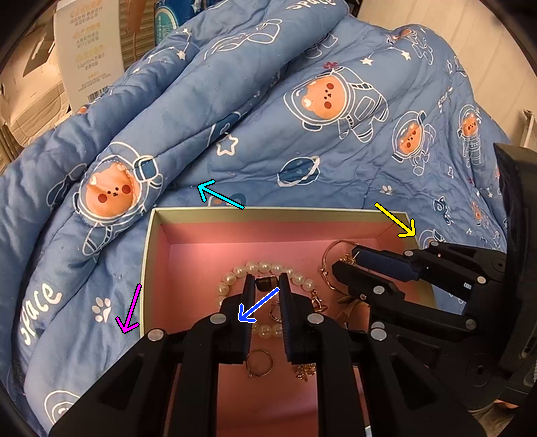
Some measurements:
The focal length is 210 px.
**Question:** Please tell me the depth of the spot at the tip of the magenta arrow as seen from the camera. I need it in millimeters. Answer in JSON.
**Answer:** {"answer_mm": 104}

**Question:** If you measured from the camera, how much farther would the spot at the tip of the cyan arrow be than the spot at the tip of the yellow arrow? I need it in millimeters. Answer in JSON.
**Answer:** {"answer_mm": 39}

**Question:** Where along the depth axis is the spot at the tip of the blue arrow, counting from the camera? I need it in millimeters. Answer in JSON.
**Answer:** {"answer_mm": 80}

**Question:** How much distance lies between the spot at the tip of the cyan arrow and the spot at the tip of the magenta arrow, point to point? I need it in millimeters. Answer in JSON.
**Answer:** {"answer_mm": 141}

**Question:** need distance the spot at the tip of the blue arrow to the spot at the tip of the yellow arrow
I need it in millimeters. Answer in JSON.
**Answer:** {"answer_mm": 154}

